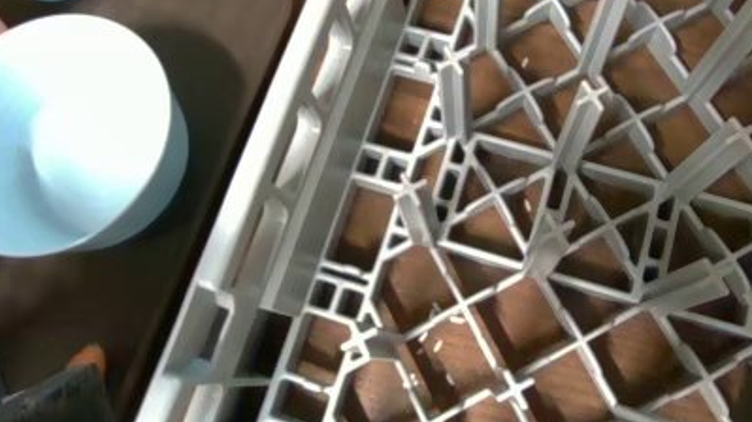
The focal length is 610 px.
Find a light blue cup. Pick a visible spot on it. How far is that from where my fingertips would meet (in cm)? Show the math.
Where the fingertips would meet: at (424, 415), depth ≈ 9.5 cm
Light blue cup: at (57, 136), depth ≈ 32.7 cm
Forward = object depth - fingertip depth = 32.7 - 9.5 = 23.2 cm
Right of the fingertips ≈ -19.8 cm
Down from the fingertips ≈ -6.4 cm
Distance = √(forward² + right² + down²) = √(23.2² + (-19.8)² + (-6.4)²) = 31.2 cm
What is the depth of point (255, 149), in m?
0.21
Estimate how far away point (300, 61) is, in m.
0.22
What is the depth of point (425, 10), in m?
0.33
